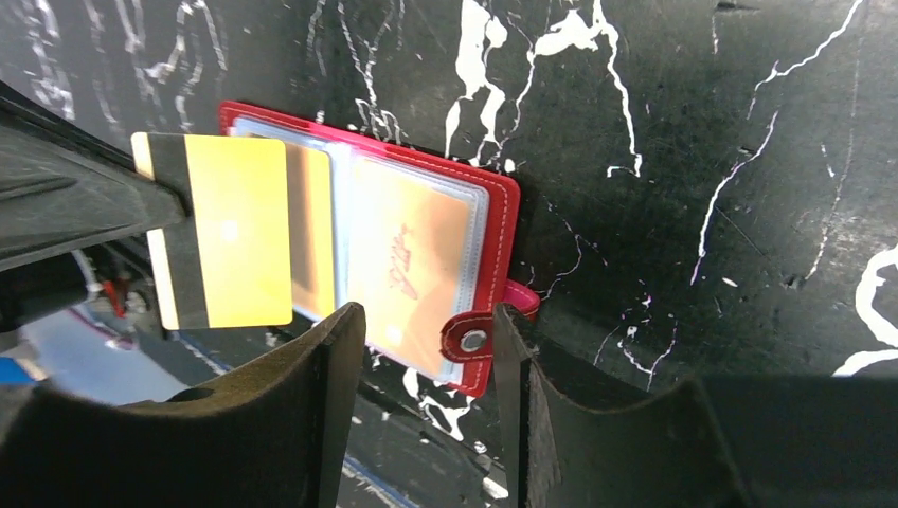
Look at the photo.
If I widen the canvas only on the side opposite where the gold credit card at (219, 254) lies relative to the gripper, do I extend the left or right edge?
Answer: right
If this photo were printed on thin paper and viewed from the front, which side would the gold credit card at (219, 254) be on, right or left?
Answer: left
